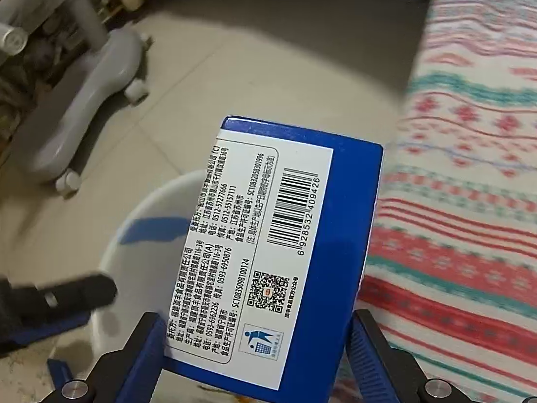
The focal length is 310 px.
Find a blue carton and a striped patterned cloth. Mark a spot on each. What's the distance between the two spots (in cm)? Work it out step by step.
Blue carton: pixel (277, 240), depth ≈ 10.4 cm
Striped patterned cloth: pixel (507, 270), depth ≈ 11.6 cm
Offset in the image plane ≈ 12.3 cm
Depth offset = 11.6 - 10.4 = 1.2 cm
Straight-line distance = sqrt(offset in the image plane^2 + depth offset^2) = sqrt(12.3^2 + 1.2^2) = 12.4 cm
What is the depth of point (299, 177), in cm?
10.6
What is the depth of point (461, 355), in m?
0.111
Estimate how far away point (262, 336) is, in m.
0.100
